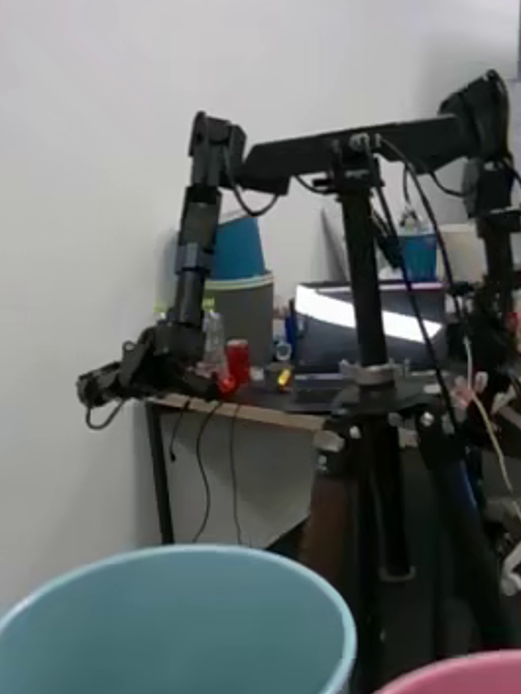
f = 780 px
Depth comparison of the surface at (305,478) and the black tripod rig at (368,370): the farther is the surface at (305,478).
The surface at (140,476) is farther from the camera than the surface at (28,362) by 30 centimeters.
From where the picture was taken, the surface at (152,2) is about 191 centimeters away.
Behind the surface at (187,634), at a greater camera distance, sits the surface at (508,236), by 46 centimeters.
